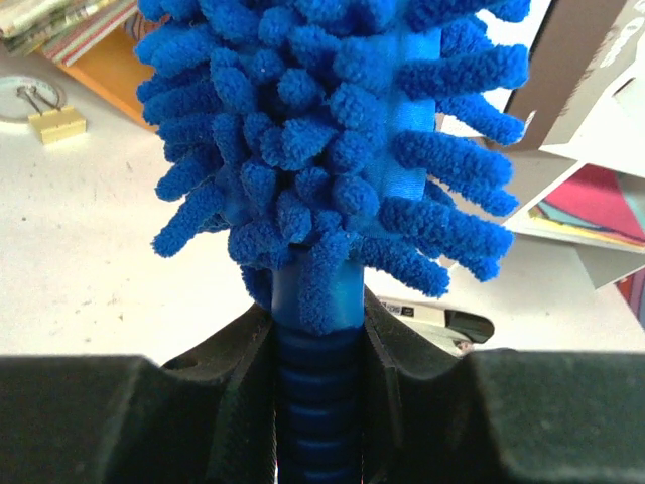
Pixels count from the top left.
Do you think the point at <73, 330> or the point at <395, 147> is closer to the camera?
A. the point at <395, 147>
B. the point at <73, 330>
A
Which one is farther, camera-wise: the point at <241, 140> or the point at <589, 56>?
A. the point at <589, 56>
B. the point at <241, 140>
A
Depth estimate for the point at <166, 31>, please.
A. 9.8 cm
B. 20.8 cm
A
